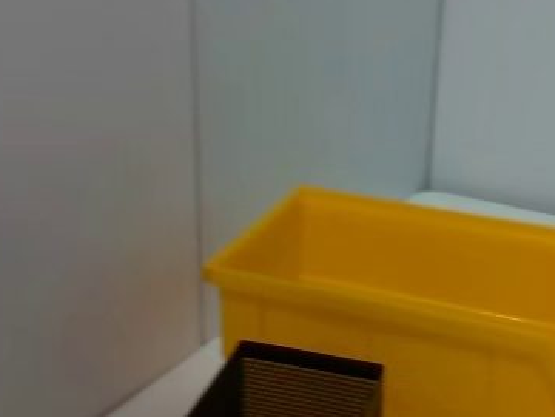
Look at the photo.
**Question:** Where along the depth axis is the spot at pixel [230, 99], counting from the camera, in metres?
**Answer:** 0.639 m

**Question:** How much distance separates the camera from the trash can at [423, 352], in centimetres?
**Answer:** 47.4 cm

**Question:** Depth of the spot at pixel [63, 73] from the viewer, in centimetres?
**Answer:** 50.1 cm

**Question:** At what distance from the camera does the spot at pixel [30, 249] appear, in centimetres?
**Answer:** 50.4 cm

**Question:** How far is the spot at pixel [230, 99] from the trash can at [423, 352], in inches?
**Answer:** 9.7 in

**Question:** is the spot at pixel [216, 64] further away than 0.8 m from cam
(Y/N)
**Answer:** N

